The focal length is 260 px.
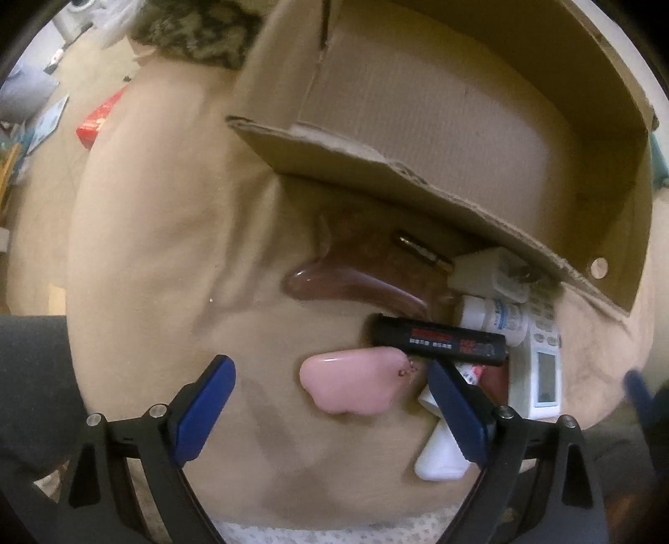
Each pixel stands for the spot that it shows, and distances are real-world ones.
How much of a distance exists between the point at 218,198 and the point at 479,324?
0.165m

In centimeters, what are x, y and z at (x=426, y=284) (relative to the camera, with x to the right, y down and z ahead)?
(5.6, 0.0, 14.7)

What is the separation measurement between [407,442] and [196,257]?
0.558 ft

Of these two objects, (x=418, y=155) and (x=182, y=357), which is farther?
(x=418, y=155)

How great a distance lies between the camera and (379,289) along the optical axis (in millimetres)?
141

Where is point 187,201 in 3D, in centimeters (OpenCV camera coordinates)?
(-8.2, -4.7, 12.4)

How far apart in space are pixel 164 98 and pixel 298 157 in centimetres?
15.6

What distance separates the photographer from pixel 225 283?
0.415ft

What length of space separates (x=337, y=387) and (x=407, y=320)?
0.051 metres

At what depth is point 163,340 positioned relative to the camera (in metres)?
0.118

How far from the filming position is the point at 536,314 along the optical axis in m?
0.138

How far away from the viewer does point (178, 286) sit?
0.121 meters

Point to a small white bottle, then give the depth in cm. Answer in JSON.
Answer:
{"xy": [497, 316], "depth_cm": 13.1}

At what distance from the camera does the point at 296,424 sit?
12.9 centimetres

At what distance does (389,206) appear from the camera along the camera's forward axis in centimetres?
14.5

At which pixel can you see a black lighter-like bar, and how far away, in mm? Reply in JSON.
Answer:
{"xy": [439, 339], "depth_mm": 129}

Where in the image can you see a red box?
[100,117]

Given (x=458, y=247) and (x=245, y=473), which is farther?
(x=458, y=247)

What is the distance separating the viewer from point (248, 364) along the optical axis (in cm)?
12.6
